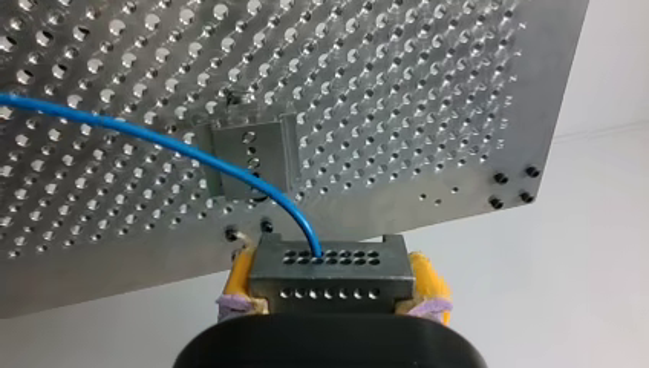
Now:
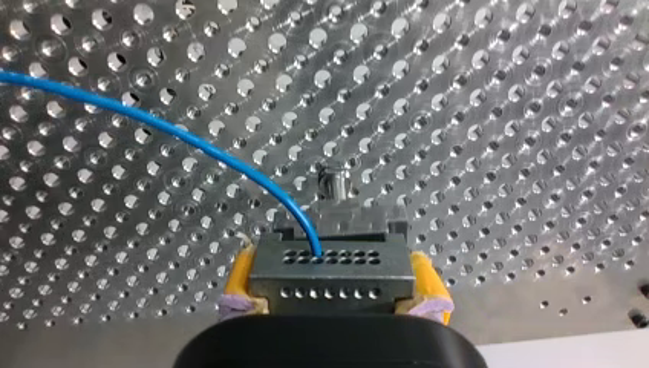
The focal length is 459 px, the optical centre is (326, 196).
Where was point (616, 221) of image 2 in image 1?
[469, 123]
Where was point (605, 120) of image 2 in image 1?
[452, 40]
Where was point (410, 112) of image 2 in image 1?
[299, 39]
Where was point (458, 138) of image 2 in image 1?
[339, 62]
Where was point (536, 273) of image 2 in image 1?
[413, 171]
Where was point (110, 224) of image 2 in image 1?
[38, 157]
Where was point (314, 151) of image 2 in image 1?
[220, 77]
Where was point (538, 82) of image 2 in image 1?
[398, 10]
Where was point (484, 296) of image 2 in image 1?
[375, 195]
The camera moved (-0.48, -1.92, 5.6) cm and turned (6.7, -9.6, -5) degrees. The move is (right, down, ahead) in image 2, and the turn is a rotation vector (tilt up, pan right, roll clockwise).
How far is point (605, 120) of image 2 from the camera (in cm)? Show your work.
In image 1: (452, 40)
Lens distortion: small
With the camera's turn undone = (452, 40) rotated by (-6.7, 9.6, 5) degrees = (546, 105)
Parallax in x = 546 - 605 = -59 px
Pixels from centre = 546 - 326 = 220 px
Depth = (focal length × move right - pixels from centre × move ahead) / parallax = (459 × (-0.48) - 220 × 5.6) / (-59) = (-220.32 - 1232) / (-59) = -1452.32 / (-59) = 24.6 cm
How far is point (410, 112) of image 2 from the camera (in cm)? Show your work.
In image 1: (299, 39)
Lens distortion: small
With the camera's turn undone = (299, 39) rotated by (-6.7, 9.6, 5) degrees = (387, 98)
Parallax in x = 387 - 410 = -23 px
Pixels from centre = 387 - 326 = 61 px
Depth = (focal length × move right - pixels from centre × move ahead) / parallax = (459 × (-0.48) - 61 × 5.6) / (-23) = (-220.32 - 341.6) / (-23) = -561.92 / (-23) = 24.4 cm
